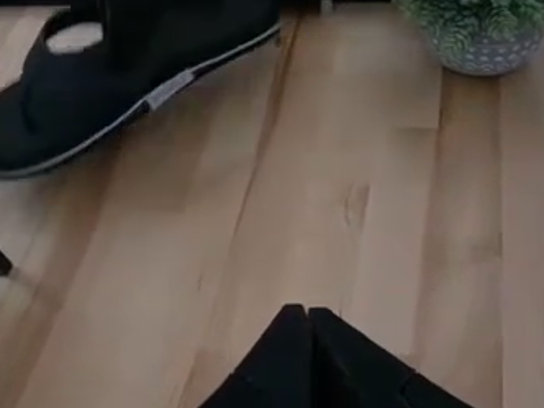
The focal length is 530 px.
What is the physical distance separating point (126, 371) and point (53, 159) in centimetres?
20.6

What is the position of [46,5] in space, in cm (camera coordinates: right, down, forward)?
(-26.6, -23.3, 63.2)

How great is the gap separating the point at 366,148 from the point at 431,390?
1.224ft

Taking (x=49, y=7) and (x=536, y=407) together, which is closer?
(x=536, y=407)

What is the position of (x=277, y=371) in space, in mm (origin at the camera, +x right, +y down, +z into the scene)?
(1, 24, 74)

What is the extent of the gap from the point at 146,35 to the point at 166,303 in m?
0.206

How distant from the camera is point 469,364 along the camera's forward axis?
31.4 cm

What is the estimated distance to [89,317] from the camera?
36.6 centimetres

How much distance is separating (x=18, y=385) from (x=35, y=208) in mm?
153

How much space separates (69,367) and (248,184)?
0.188m

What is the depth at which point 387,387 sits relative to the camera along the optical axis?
0.069 metres

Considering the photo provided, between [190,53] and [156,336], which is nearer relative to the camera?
[156,336]

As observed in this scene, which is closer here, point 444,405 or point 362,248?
point 444,405

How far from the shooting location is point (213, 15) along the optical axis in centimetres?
45.3

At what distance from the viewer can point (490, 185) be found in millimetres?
393

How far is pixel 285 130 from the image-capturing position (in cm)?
45.5

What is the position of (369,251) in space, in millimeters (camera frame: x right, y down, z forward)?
(68, 34, 371)

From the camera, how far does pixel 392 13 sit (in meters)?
0.533

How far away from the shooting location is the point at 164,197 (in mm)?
425

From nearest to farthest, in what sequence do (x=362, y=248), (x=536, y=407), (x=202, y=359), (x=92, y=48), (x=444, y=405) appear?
(x=444, y=405)
(x=536, y=407)
(x=202, y=359)
(x=362, y=248)
(x=92, y=48)

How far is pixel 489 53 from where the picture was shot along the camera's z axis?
42.2 cm

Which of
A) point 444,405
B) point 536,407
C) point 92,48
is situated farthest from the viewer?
point 92,48

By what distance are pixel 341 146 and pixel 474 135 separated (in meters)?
0.104
